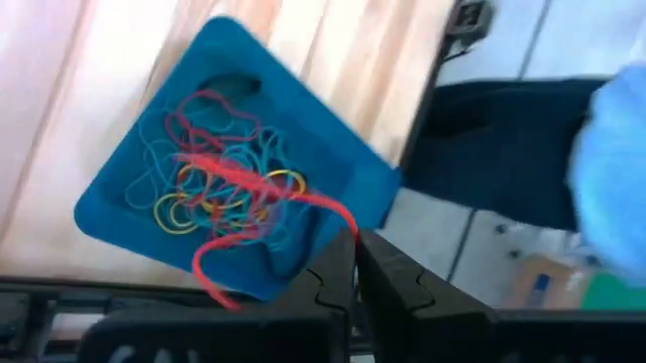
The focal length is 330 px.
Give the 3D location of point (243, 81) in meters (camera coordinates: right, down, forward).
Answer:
(-0.079, -0.100, 0.315)

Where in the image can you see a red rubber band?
[274, 192]

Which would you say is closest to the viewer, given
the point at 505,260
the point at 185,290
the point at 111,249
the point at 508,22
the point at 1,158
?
the point at 1,158

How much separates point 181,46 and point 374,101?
0.759 ft

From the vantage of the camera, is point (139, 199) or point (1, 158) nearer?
point (1, 158)

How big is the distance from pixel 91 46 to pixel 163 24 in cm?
5.7

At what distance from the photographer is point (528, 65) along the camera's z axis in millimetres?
2155

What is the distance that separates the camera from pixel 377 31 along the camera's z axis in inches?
15.48

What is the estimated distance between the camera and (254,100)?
12.86 inches

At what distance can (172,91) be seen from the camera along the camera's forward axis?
0.283 m

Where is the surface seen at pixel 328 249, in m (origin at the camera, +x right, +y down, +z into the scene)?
(0.001, 0.017, 0.086)

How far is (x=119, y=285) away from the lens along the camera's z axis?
29.2 centimetres

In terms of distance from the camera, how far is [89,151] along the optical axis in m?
0.263

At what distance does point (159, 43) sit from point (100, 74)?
52 mm

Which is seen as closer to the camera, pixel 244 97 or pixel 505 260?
pixel 244 97

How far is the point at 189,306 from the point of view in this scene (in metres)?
0.317

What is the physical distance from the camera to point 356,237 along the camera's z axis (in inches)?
3.84

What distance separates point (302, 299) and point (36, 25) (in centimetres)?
29.4
